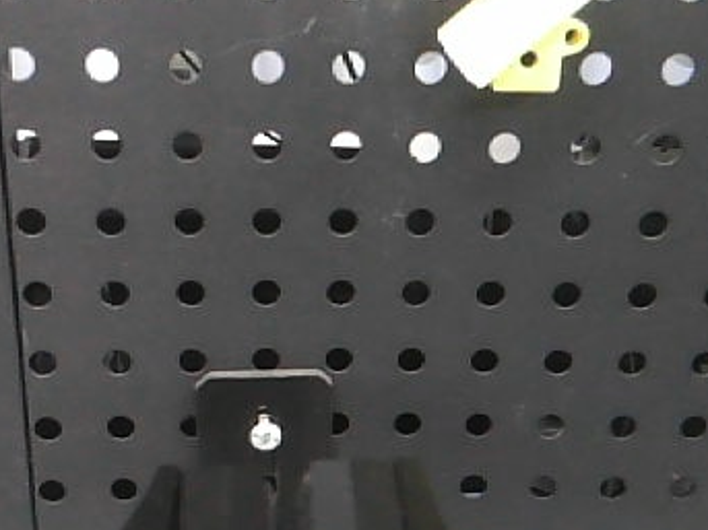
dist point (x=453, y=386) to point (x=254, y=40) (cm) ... 8
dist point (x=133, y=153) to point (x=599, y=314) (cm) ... 10
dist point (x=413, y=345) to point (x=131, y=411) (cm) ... 6
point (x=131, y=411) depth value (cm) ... 22
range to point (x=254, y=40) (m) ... 0.19
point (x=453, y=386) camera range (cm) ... 22
